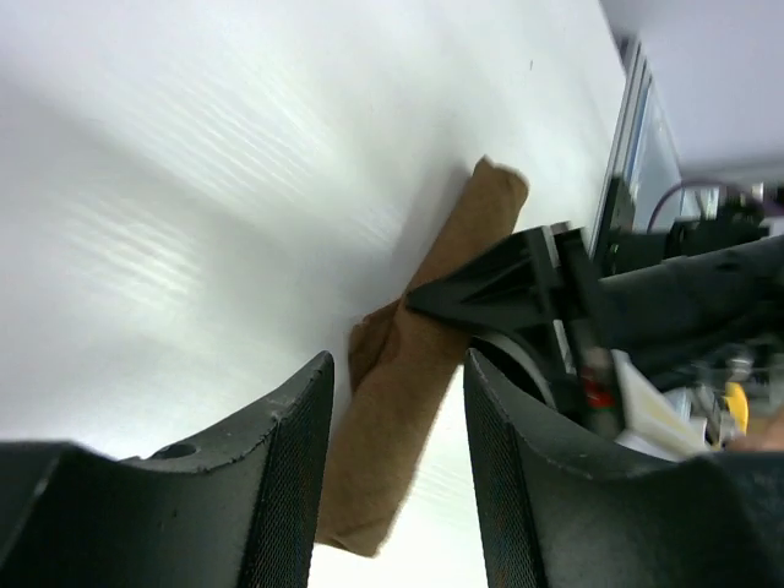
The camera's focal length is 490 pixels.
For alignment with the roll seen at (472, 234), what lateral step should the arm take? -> Should be 4.9 cm right.
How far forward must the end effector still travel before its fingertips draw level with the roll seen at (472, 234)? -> About 14.6 cm.
